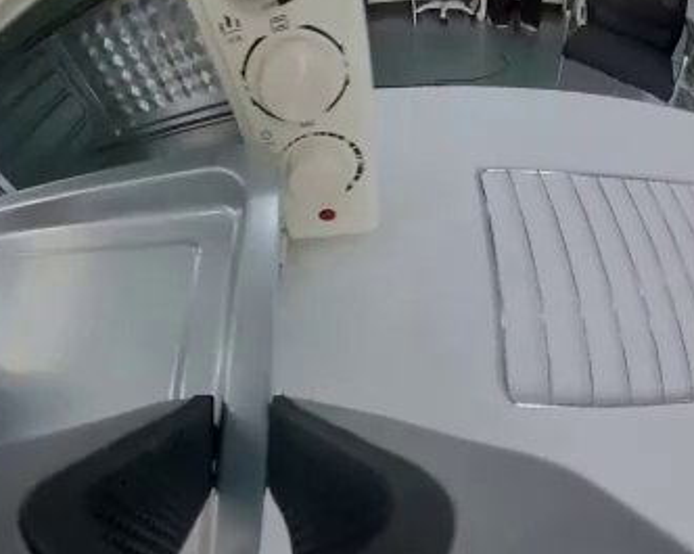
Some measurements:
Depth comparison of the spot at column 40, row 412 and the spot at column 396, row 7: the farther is the spot at column 396, row 7.
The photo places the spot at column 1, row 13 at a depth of six centimetres.
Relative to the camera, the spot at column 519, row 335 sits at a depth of twenty-three centimetres.
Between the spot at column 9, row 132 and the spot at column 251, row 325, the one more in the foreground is the spot at column 251, row 325.
